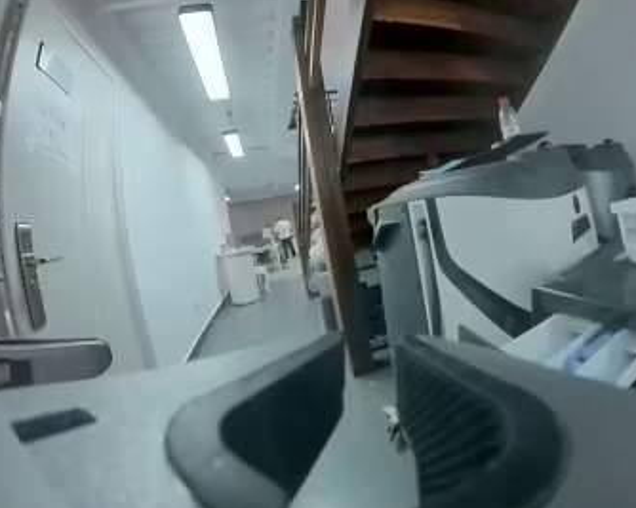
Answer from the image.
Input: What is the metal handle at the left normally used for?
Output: opening the door
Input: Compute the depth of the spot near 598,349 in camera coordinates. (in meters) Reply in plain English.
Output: Around 0.24 m.
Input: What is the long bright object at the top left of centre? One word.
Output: light
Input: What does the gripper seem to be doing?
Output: moving with empty jaws
